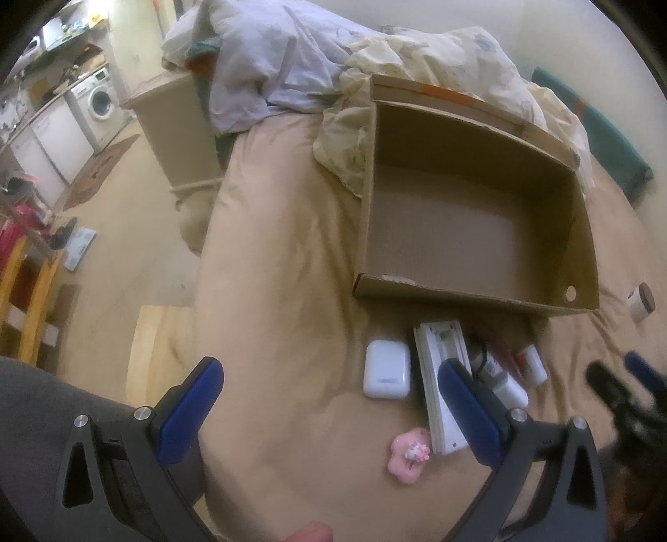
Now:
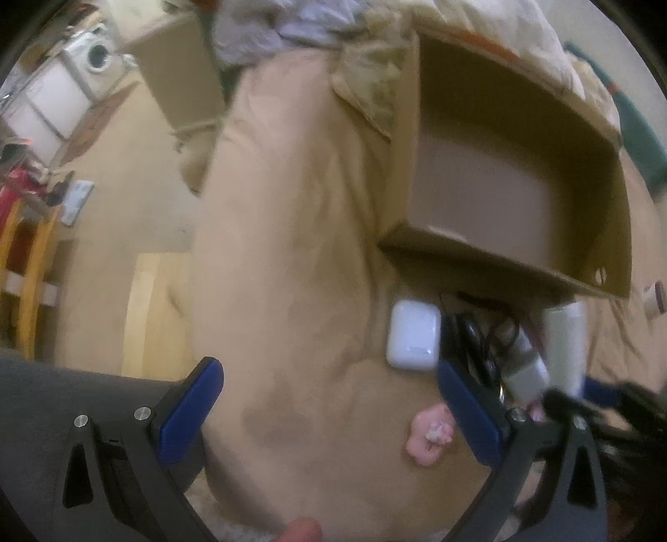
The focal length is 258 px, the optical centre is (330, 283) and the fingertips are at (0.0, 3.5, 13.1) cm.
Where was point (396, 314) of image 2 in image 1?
[370, 352]
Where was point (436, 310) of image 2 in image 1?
[406, 346]
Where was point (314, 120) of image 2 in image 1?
[297, 186]
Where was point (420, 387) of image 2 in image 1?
[395, 413]
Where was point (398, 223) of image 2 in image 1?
[358, 276]
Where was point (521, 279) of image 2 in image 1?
[487, 311]
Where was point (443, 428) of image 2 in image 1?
[421, 448]
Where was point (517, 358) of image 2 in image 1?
[489, 381]
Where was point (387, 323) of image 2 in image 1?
[363, 361]
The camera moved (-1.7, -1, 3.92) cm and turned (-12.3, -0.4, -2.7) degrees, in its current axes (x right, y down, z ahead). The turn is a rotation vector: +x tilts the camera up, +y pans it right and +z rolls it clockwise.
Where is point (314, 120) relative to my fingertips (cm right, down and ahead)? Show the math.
Match in image 1: (297, 186)
Lens distortion: noticeable, but triangulation still works here
With the camera's turn undone = (297, 186) rotated by (12.3, 0.4, 2.7) degrees = (302, 115)
Disparity in x = 302 - 314 = -12 px
Pixels from centre = 302 - 330 = -28 px
Depth = (focal length × move right - pixels from centre × move ahead) / disparity = (258 × (-1.7) - (-28) × 3.92) / (-12) = (-438.6 - (-109.76)) / (-12) = -328.84 / (-12) = 27.4 cm
Right of the camera ≈ -2.0 cm
Down from the camera ≈ -20.2 cm
Offset = (right, down, depth) - fingertips = (-2.0, -20.2, 27.4) - (0.0, 3.5, 13.1) = (-2.0, -23.7, 14.3) cm
Between the fingers? no
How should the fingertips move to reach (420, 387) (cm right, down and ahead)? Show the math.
Match in image 1: (395, 413)
Lens distortion: too large to triangulate
Depth ≈ 19.2 cm
Right of the camera ≈ 7.4 cm
Down from the camera ≈ 8.6 cm
Offset = (right, down, depth) - fingertips = (7.4, 8.6, 19.2) - (0.0, 3.5, 13.1) = (7.4, 5.1, 6.1) cm
Between the fingers? no
